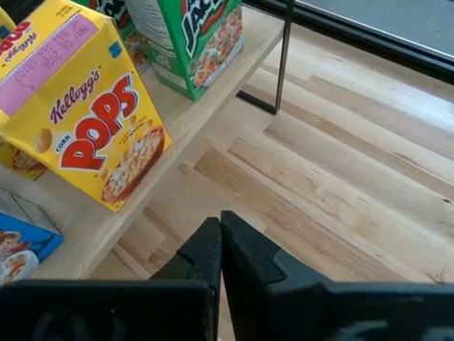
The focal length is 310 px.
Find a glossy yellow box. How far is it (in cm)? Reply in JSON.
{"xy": [55, 90], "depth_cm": 13.8}
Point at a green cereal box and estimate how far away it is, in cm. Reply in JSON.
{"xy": [191, 28], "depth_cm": 20.4}
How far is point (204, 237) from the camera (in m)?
0.082
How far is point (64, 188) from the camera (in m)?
0.251
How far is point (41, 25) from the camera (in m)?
0.139
